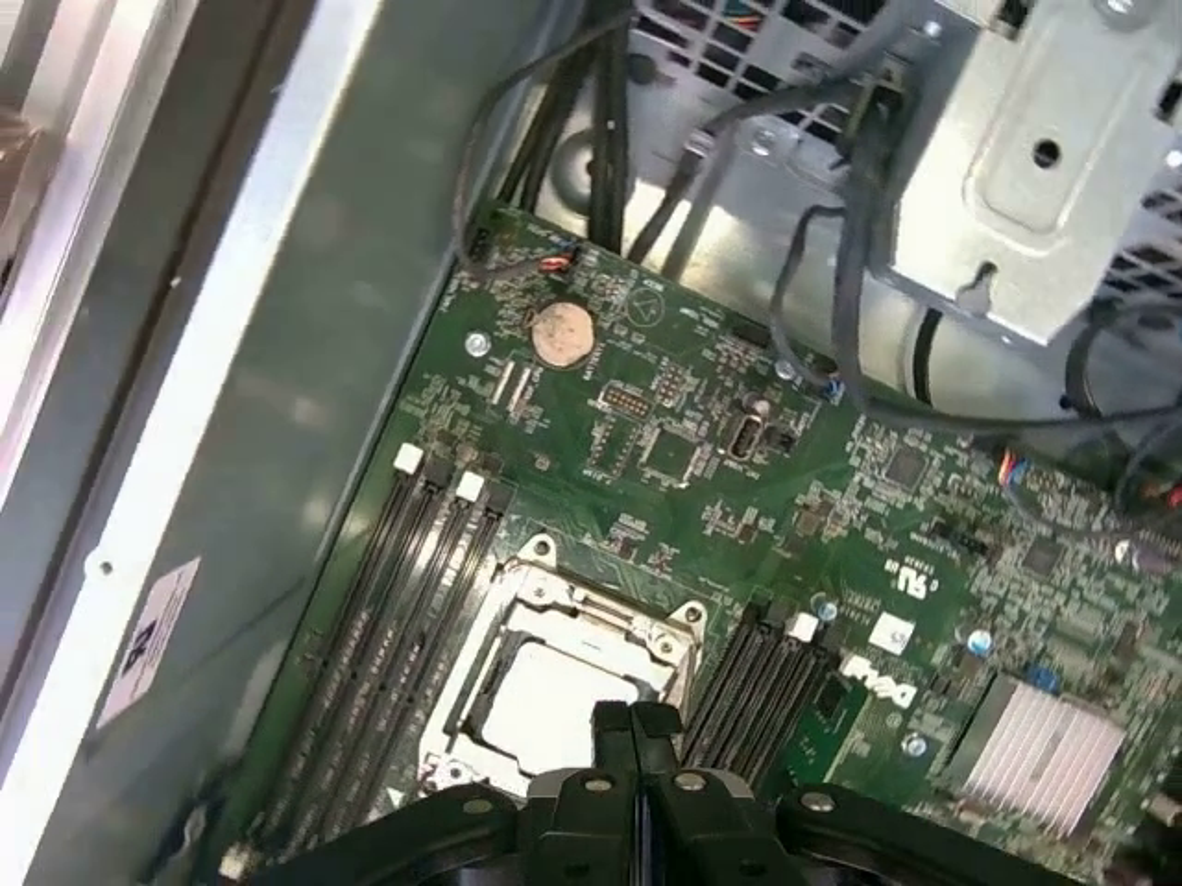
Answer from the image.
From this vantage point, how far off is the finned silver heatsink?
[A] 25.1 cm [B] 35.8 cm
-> A
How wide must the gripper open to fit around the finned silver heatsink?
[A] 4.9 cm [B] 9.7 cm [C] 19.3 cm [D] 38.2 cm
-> A
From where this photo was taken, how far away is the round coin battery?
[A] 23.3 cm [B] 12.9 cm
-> A
